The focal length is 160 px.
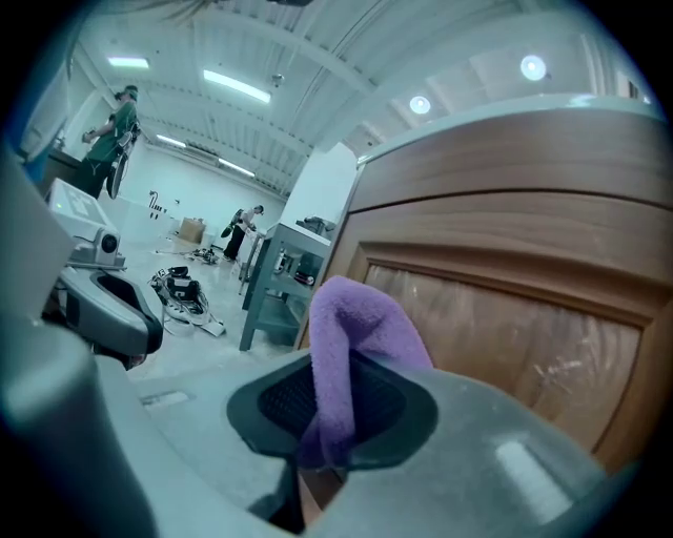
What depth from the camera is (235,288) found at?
1868 millimetres

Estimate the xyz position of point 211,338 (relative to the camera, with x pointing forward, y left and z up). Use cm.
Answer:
(75.3, 76.0, -41.6)

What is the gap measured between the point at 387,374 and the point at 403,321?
0.036 meters

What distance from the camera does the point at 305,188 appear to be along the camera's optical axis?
2.824m

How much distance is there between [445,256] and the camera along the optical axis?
0.083 meters

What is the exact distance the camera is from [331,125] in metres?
2.189

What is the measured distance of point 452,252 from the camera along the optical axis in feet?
0.262

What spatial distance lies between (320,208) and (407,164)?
3407 mm

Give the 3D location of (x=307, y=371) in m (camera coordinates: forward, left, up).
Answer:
(0.075, 0.017, -0.054)

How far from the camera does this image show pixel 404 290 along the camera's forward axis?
105mm

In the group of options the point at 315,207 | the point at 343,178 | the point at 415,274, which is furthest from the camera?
the point at 343,178

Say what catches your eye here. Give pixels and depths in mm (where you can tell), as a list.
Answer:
- cloth (355, 334): 89 mm
- recessed door panel (506, 326)

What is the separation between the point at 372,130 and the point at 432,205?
6.515m

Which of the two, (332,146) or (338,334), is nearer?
(338,334)

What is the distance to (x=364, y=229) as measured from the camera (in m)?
0.150

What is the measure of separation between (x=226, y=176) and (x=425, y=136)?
632.9 centimetres

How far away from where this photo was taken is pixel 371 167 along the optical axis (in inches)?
6.68

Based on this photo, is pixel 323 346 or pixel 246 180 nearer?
pixel 323 346
